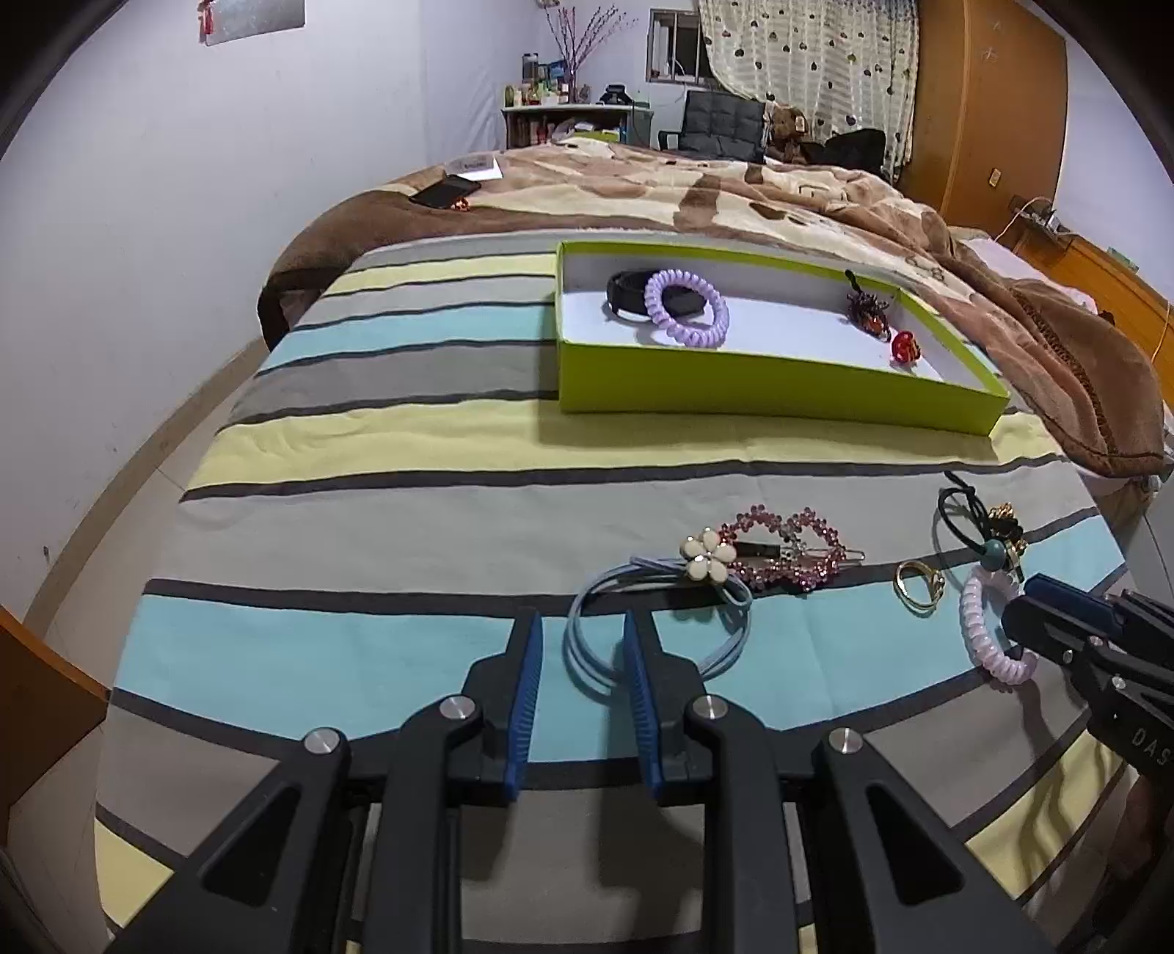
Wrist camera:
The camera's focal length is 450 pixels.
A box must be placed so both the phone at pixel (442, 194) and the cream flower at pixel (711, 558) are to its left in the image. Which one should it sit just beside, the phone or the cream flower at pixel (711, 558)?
The cream flower.

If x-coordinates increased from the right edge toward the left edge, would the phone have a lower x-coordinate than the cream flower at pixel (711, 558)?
No.

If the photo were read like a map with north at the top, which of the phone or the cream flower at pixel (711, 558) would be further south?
The cream flower.

